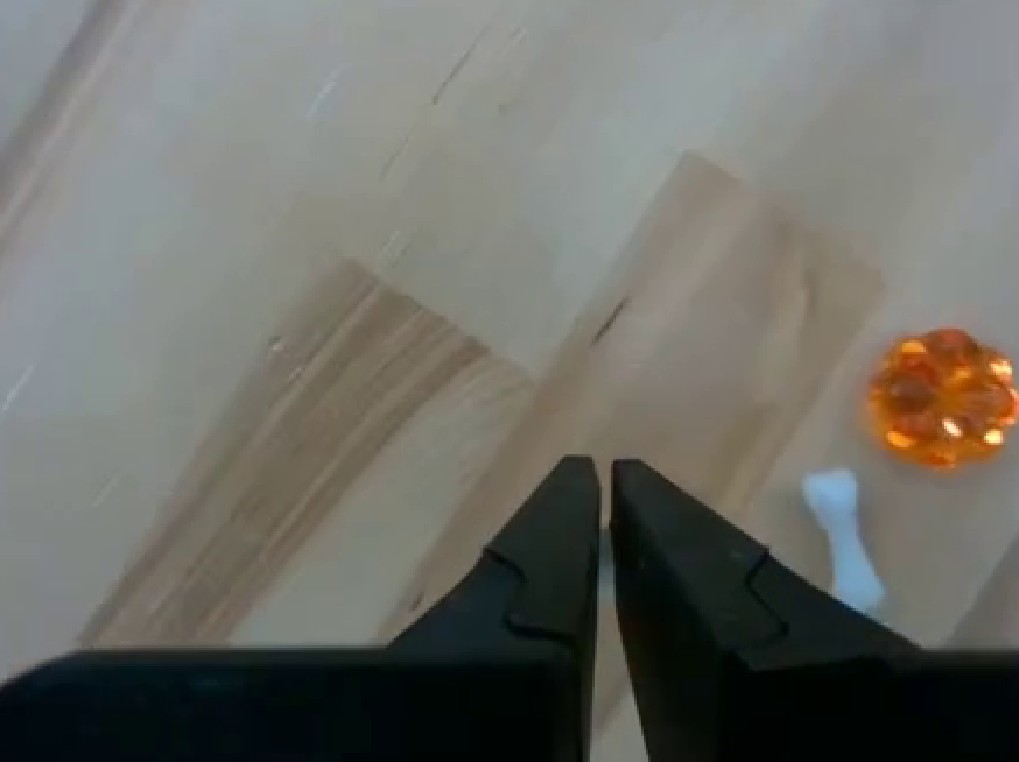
Operator: If one sentence says the orange trinket is not left of centre and another says the orange trinket is not right of centre, which sentence is correct, the first or the second?
Robot: the first
Operator: Panning which way, right or left, would be sensible if you want the white bone centred in the shot?
Robot: right
